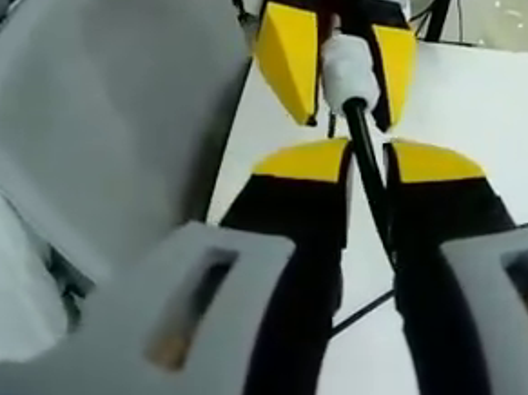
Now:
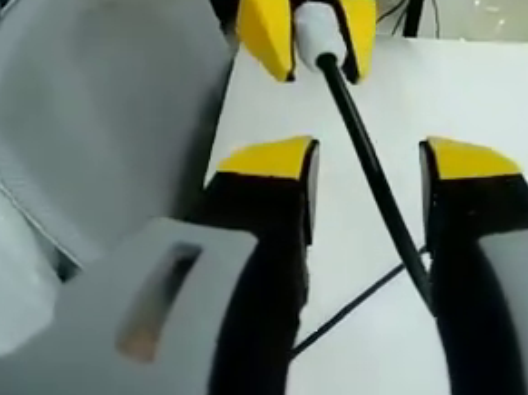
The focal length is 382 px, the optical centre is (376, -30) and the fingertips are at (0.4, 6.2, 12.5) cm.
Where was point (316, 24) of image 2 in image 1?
[346, 61]
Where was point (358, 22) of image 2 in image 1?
[394, 60]
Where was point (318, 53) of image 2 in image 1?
[346, 97]
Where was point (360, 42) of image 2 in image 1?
[394, 83]
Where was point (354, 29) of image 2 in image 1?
[390, 68]
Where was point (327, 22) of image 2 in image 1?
[359, 59]
